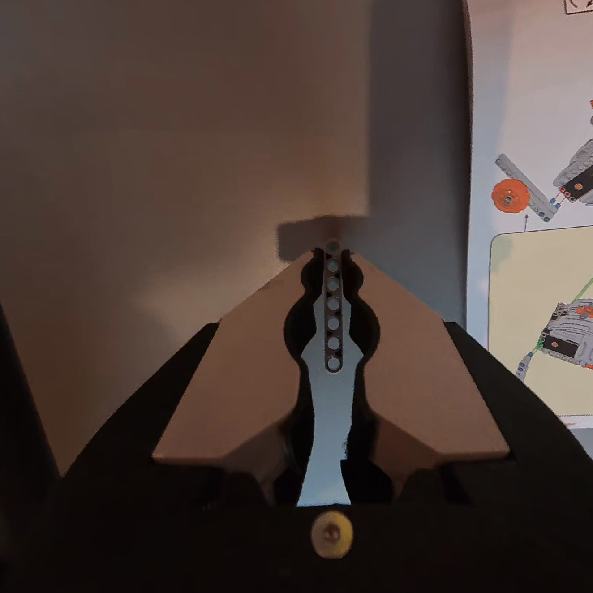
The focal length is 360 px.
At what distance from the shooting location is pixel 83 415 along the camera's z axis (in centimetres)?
21.3

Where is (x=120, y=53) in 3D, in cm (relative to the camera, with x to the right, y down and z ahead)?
(-7.0, -9.9, 15.2)

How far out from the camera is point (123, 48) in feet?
0.495

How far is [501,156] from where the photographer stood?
126mm

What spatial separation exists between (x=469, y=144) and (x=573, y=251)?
6.2 centimetres

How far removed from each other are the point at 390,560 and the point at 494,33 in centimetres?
15.4

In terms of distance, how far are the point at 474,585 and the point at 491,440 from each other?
2.5cm

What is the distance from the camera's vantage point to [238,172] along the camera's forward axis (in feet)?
0.514

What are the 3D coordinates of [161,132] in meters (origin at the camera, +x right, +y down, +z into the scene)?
(-0.056, -0.070, 0.158)

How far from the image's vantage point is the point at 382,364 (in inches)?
3.21

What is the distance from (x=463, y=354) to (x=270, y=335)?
1.86 inches

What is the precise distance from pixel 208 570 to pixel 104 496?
0.024m

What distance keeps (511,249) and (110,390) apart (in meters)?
0.208

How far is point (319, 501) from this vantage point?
202mm

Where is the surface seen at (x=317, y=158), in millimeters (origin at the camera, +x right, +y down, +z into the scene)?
(10, -58, 148)

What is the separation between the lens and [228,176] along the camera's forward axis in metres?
0.158

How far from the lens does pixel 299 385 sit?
7.9cm

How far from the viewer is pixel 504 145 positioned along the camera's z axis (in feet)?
0.409
